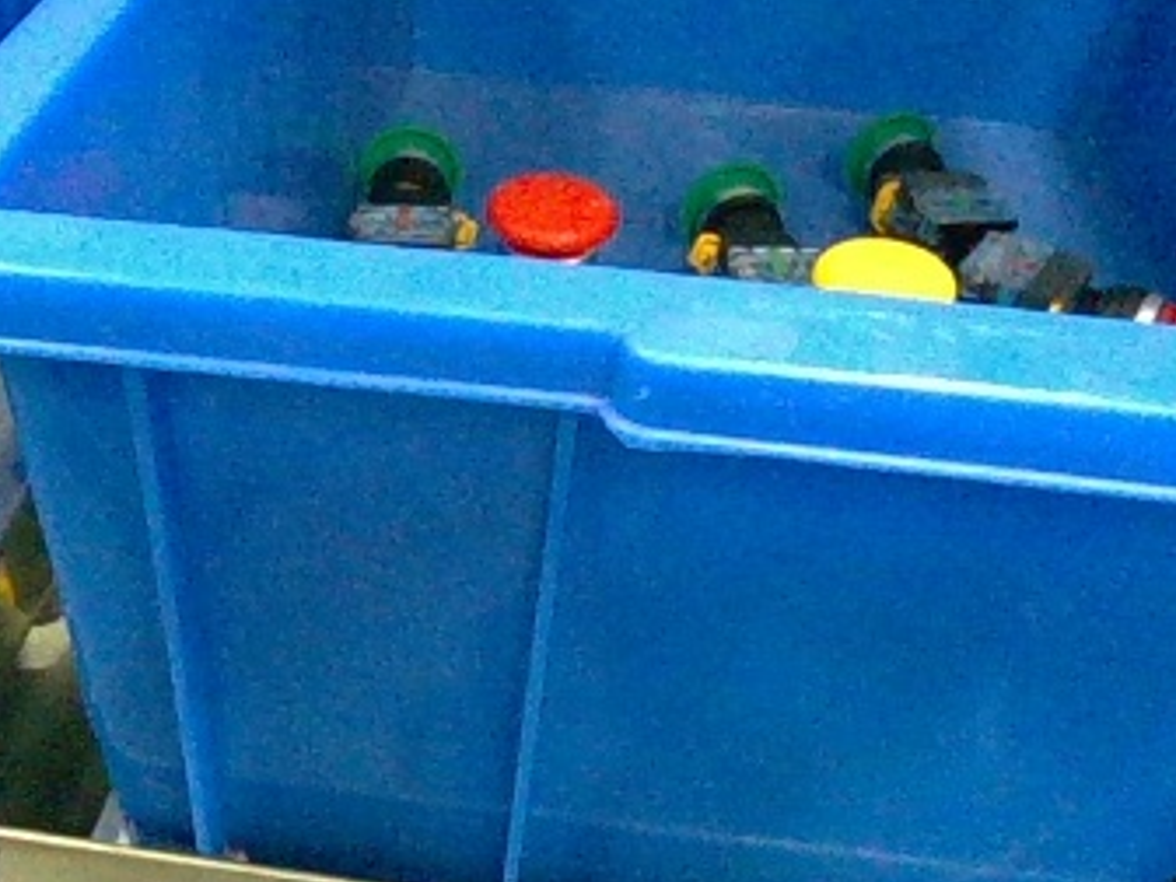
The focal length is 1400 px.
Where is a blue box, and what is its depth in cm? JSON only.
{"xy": [635, 589], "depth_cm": 22.6}
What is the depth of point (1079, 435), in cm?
17.9
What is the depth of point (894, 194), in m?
0.523
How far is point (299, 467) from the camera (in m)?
0.219
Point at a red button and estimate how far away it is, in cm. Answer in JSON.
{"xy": [551, 215], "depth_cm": 47.5}
